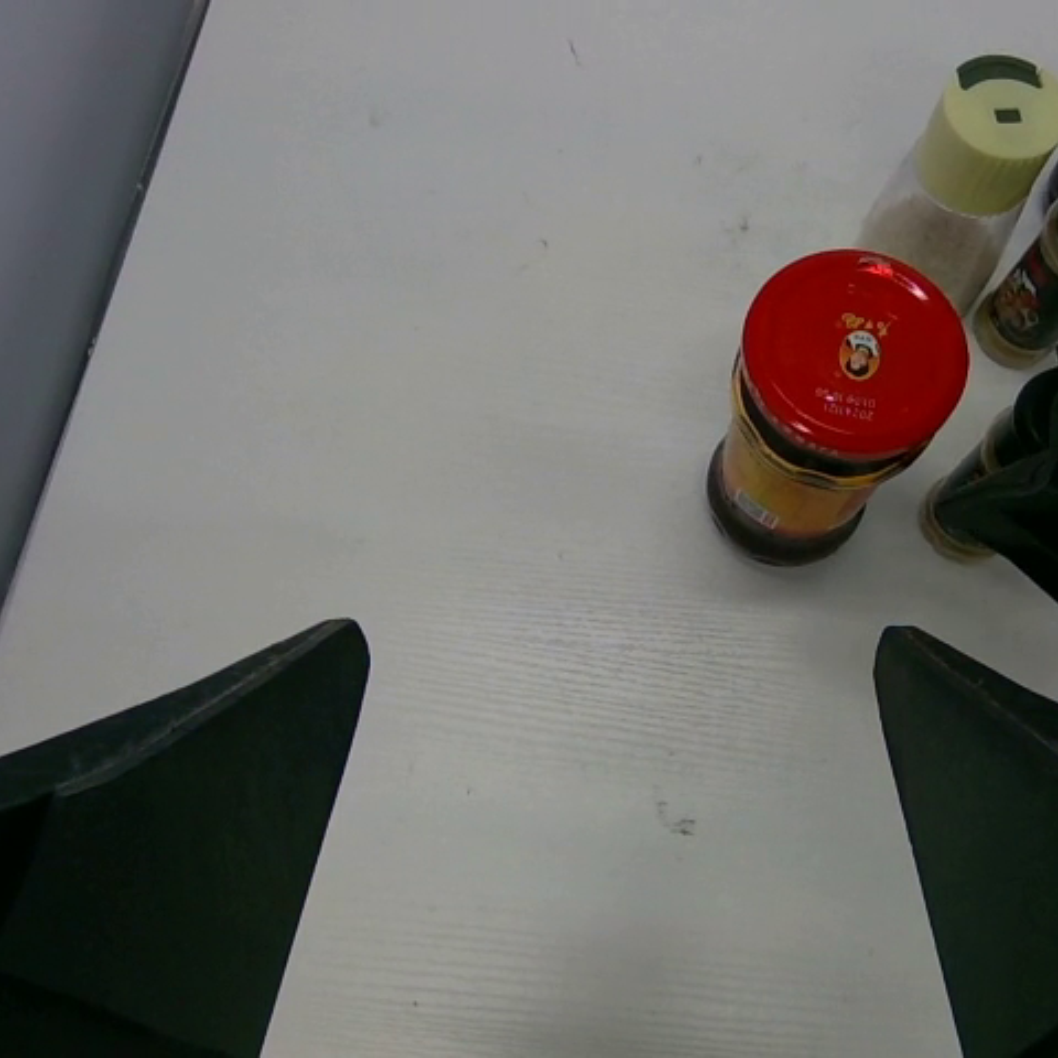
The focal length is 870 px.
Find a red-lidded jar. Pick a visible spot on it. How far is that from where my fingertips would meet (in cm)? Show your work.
Where the fingertips would meet: at (619, 641), depth ≈ 14.9 cm
Red-lidded jar: at (854, 358), depth ≈ 23.9 cm
Ahead = object depth − fingertip depth = 23.9 − 14.9 = 9.0 cm
Right of the fingertips ≈ 6.2 cm
Down from the fingertips ≈ -6.8 cm
Total distance = √(ahead² + right² + down²) = √(9.0² + 6.2² + (-6.8)²) = 12.9 cm
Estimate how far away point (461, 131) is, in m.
0.42
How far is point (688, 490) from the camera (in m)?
0.37
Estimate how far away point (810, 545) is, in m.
0.33
